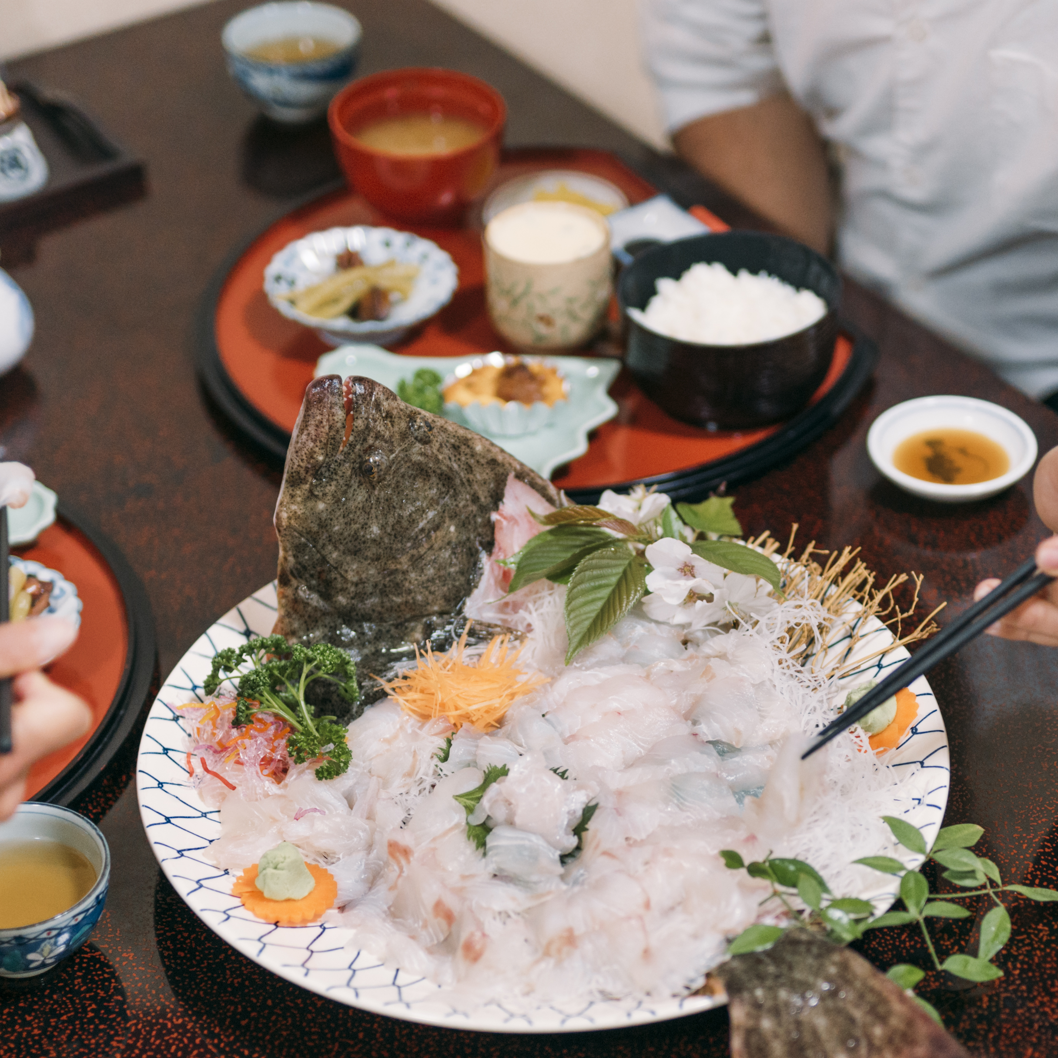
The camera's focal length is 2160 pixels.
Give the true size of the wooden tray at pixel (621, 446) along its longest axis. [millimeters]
About 401mm

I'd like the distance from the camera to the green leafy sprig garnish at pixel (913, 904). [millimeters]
About 975mm

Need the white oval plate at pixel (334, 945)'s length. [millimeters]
About 338mm

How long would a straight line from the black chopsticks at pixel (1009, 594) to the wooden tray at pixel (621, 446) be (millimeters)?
About 367mm

